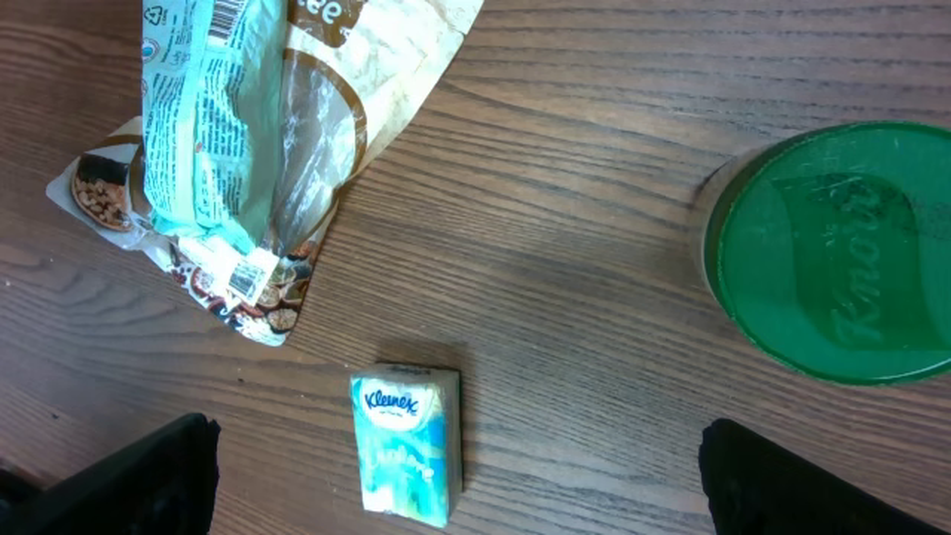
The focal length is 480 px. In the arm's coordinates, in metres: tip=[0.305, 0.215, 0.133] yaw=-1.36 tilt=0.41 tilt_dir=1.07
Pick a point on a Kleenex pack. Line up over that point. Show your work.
Kleenex pack: pixel (404, 396)
Where the gripper would land: (566, 293)
Error right in the picture ≈ -0.072 m
Error up in the picture ≈ -0.050 m
Picture right, in the arm's axes = (cos(yaw), sin(yaw)) = (cos(-1.36), sin(-1.36)) = (0.209, -0.978)
Picture up, in the arm's axes = (-sin(yaw), cos(yaw)) = (0.978, 0.209)
Move = error right * picture right + error up * picture up = -0.072 * (0.209, -0.978) + (-0.050) * (0.978, 0.209) = (-0.064, 0.060) m
Target = tip + move = (0.305, 0.215) + (-0.064, 0.060) = (0.241, 0.275) m
Length of the move = sqrt((-0.064)^2 + 0.060^2) = 0.088 m
Lined up to begin with (within 0.02 m)? 0.088 >= 0.02, so no
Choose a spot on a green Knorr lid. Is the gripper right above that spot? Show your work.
Green Knorr lid: pixel (826, 250)
Where the gripper would land: (566, 293)
Error right in the picture ≈ 0.074 m
Error up in the picture ≈ 0.035 m
Picture right, in the arm's axes = (cos(yaw), sin(yaw)) = (cos(-1.36), sin(-1.36)) = (0.209, -0.978)
Picture up, in the arm's axes = (-sin(yaw), cos(yaw)) = (0.978, 0.209)
Move = error right * picture right + error up * picture up = 0.074 * (0.209, -0.978) + 0.035 * (0.978, 0.209) = (0.050, -0.065) m
Target = tip + move = (0.305, 0.215) + (0.050, -0.065) = (0.355, 0.150) m
Length of the move = sqrt(0.050^2 + (-0.065)^2) = 0.082 m
Lined up (within 0.02 m)? 0.082 >= 0.02, so no
